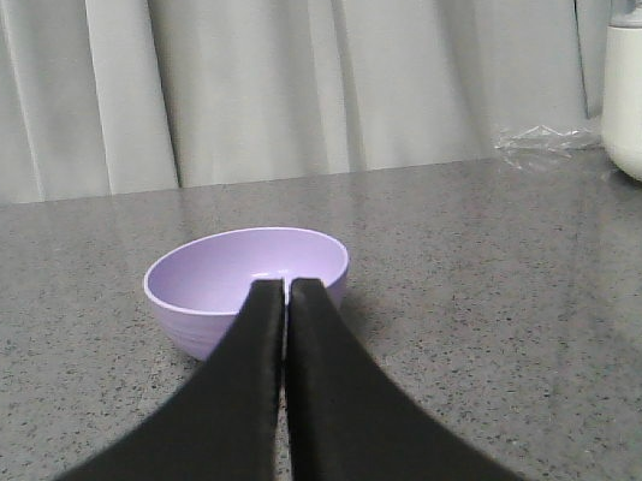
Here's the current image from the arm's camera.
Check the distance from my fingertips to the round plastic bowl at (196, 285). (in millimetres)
approximately 321 mm
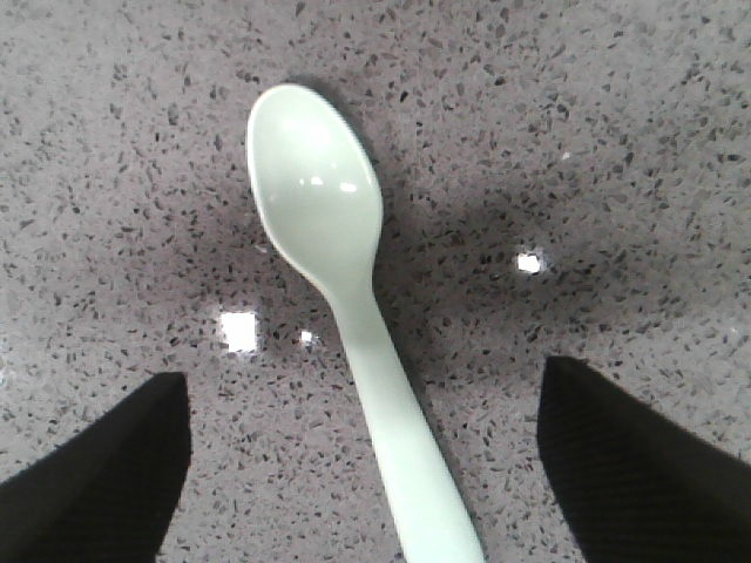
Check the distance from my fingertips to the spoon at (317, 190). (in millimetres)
approximately 64 mm
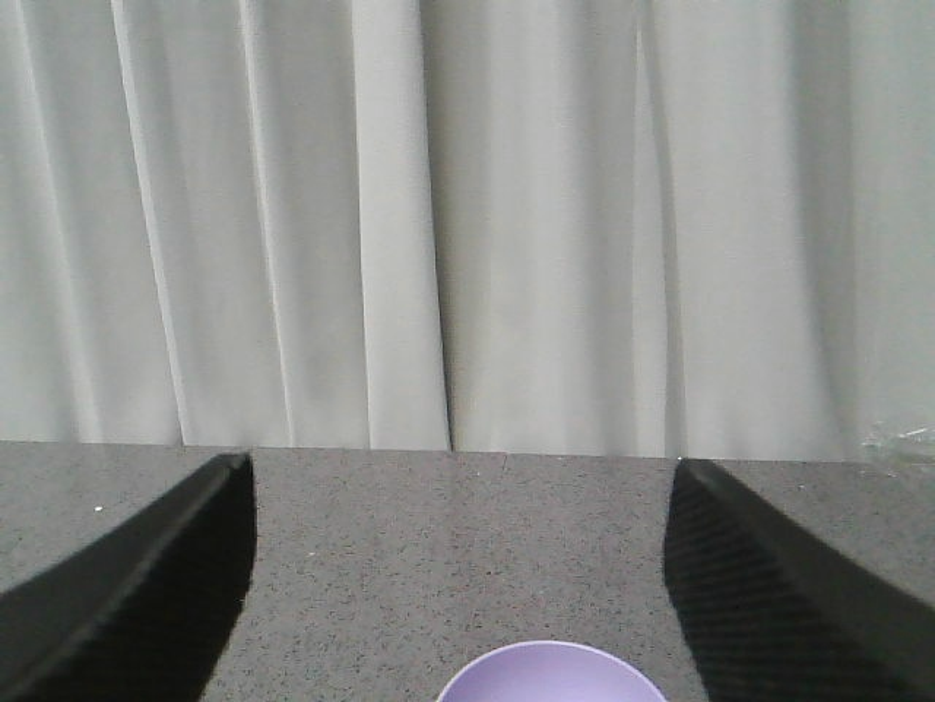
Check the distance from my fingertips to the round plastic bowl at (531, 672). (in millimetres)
approximately 375 mm
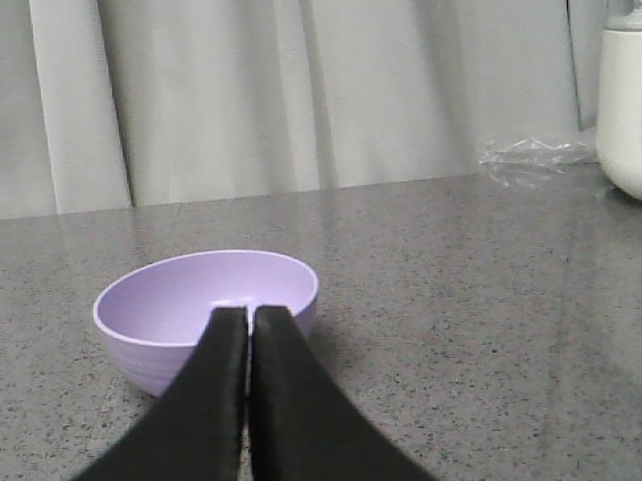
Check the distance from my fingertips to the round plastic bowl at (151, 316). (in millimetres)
approximately 320 mm
